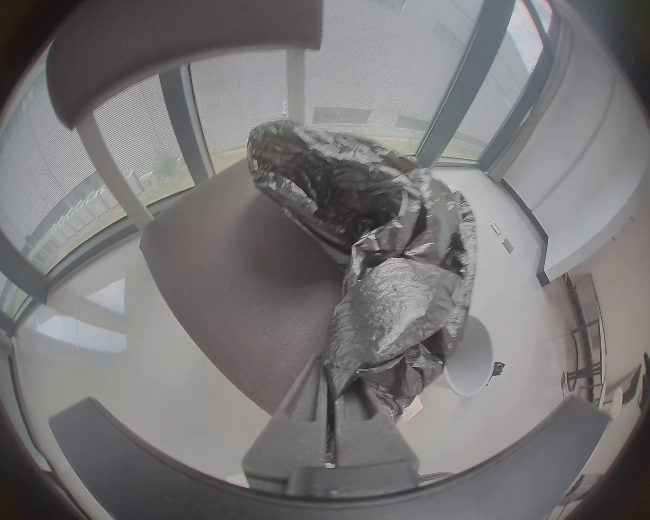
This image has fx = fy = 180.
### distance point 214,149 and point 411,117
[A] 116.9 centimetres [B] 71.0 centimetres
[A]

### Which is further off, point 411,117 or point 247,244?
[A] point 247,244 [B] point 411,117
[B]

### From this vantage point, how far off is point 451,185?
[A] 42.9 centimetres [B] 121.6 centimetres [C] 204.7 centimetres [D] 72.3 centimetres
[B]

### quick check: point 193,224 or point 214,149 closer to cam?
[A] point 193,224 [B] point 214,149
[A]

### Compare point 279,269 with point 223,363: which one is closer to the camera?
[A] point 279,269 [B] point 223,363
[B]

